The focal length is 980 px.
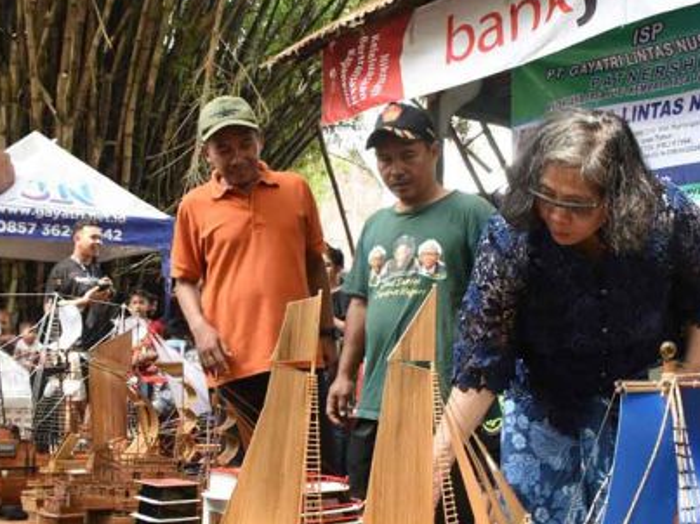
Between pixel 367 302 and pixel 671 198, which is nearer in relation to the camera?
pixel 671 198

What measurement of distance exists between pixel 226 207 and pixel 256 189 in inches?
4.8

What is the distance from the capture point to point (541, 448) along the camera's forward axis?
85.2 inches

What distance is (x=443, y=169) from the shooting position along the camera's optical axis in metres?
6.96

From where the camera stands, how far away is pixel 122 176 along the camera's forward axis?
868cm

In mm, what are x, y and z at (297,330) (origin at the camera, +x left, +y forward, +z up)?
(119, 2255, -157)

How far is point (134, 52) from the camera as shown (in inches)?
326

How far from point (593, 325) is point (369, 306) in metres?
1.38

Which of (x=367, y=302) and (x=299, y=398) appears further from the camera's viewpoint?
(x=367, y=302)

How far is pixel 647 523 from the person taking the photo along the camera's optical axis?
4.83ft

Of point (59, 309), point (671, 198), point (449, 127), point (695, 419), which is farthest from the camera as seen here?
point (449, 127)

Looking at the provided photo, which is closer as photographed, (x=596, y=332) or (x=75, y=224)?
(x=596, y=332)

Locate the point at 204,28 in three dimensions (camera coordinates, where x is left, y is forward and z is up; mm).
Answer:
(1259, 8560, 2022)

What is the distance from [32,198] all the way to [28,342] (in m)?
1.44

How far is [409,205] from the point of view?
3.28m

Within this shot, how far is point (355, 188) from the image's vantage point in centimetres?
3370

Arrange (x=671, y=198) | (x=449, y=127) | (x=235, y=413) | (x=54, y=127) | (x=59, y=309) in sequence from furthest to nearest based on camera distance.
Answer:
(x=54, y=127), (x=449, y=127), (x=59, y=309), (x=235, y=413), (x=671, y=198)

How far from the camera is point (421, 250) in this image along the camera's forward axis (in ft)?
10.4

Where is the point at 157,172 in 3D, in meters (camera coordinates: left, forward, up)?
(1.75, 9.01, 0.81)

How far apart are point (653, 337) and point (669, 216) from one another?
0.27 metres

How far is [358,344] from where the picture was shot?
352 centimetres

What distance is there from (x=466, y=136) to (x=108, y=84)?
3.53 metres

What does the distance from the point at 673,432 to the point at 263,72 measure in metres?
7.97
